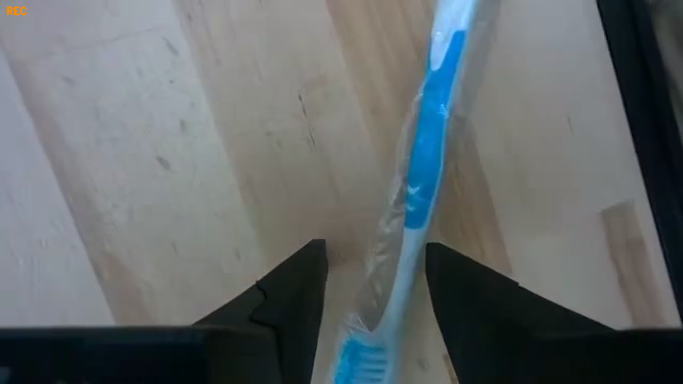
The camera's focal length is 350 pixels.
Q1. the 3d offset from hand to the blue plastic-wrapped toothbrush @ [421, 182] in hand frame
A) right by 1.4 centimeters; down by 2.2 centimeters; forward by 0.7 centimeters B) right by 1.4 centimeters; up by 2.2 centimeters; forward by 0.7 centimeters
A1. B) right by 1.4 centimeters; up by 2.2 centimeters; forward by 0.7 centimeters

